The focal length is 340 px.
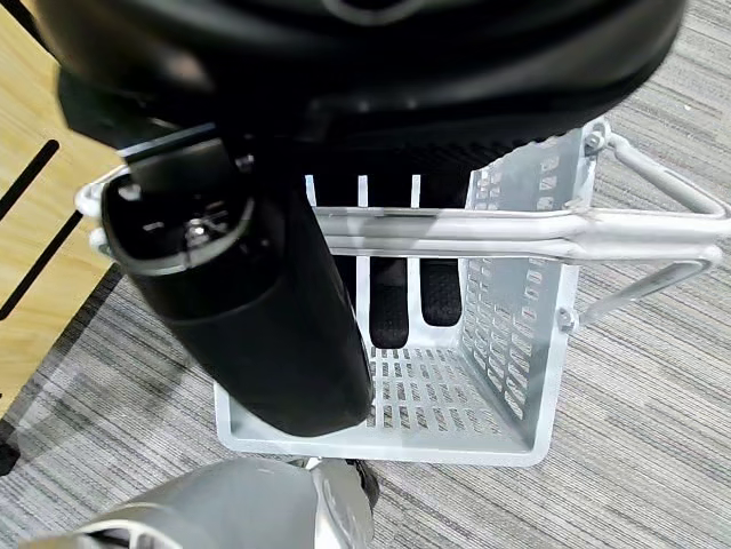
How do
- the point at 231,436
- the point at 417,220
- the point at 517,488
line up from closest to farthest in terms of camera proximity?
the point at 417,220 < the point at 231,436 < the point at 517,488

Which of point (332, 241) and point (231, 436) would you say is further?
point (231, 436)

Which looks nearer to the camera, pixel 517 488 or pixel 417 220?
pixel 417 220

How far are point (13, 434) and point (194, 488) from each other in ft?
2.366

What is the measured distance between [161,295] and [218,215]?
0.015 meters

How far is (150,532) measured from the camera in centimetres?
12.3

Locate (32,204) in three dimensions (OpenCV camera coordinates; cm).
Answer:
(-41.8, -10.2, 42.6)

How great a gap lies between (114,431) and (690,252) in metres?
0.780

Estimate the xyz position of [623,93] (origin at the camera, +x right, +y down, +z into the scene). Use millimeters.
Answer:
(42, -32, 56)

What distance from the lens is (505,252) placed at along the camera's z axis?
0.106 meters

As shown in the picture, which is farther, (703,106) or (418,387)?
(703,106)

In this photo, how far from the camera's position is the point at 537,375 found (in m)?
0.266

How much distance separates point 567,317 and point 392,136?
23.7 cm

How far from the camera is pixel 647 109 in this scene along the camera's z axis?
73.3 cm

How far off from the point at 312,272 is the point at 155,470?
704 mm

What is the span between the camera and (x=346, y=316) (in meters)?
0.076

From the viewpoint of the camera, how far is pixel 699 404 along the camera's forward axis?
589 mm

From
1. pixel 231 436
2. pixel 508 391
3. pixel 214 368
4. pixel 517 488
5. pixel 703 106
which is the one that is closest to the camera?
pixel 214 368

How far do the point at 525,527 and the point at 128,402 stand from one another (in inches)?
27.92

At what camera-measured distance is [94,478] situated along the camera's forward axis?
0.583 m

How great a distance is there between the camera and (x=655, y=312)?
0.629 m

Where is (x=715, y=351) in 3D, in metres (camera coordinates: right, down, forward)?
(0.626, 0.118, 0.608)

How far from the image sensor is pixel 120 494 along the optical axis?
57.7 centimetres
